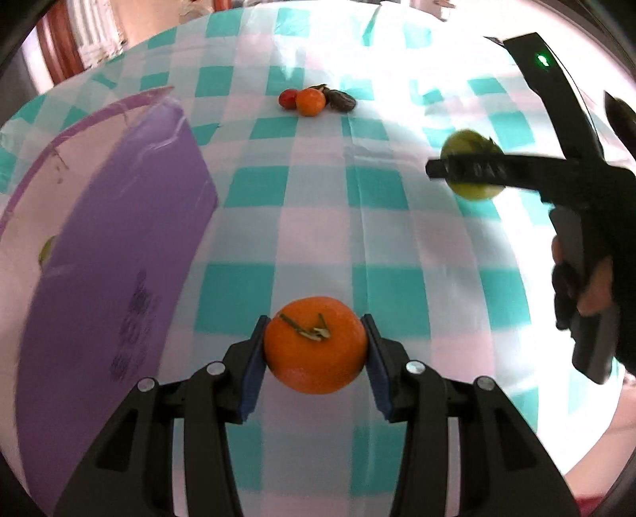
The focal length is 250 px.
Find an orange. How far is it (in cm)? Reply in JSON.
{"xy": [314, 367], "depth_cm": 8.5}
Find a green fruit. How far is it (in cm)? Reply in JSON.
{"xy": [464, 140], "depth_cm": 15.2}
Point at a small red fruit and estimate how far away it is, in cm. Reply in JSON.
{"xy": [288, 98], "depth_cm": 27.6}
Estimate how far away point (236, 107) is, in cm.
29.7
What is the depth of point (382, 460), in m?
0.11
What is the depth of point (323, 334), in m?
0.09
